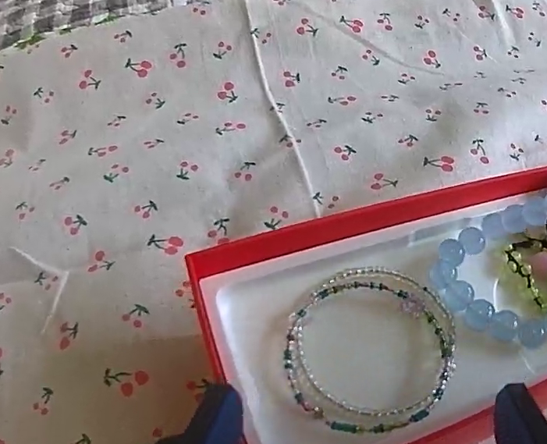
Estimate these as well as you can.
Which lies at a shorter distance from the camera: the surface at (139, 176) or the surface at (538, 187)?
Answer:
The surface at (538, 187)
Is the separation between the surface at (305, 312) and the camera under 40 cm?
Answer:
Yes
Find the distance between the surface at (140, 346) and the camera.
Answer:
19.9 cm
